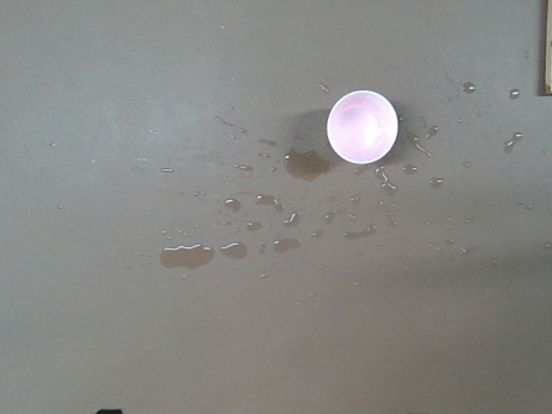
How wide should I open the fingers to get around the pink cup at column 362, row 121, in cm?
8.4 centimeters
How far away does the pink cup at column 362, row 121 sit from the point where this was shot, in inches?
22.9 inches
